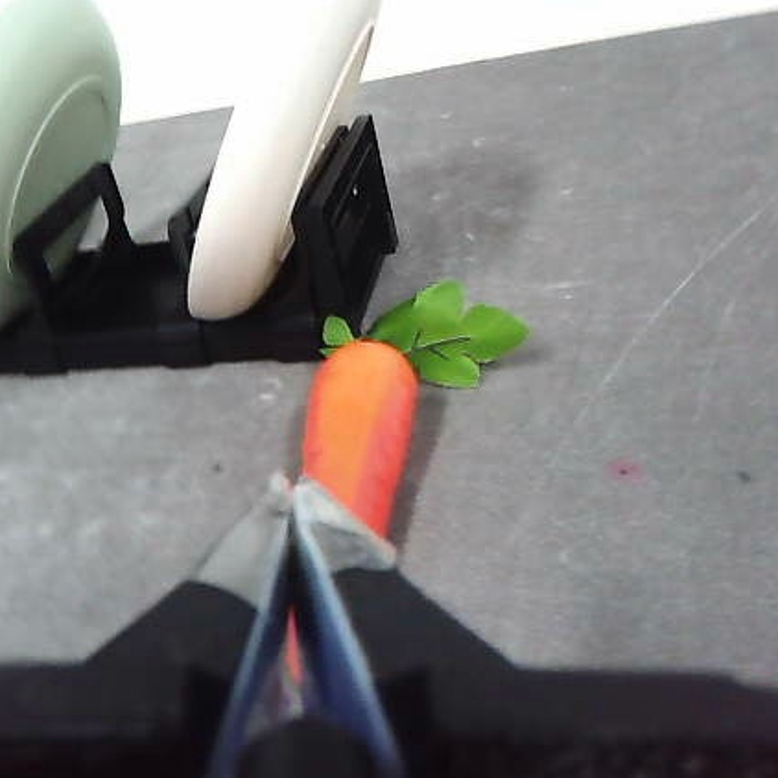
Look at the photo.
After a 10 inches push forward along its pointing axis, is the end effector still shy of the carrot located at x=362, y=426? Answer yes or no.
No.
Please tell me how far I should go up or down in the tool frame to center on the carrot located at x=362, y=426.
2.5 inches down.
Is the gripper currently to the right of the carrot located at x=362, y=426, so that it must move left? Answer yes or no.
No.
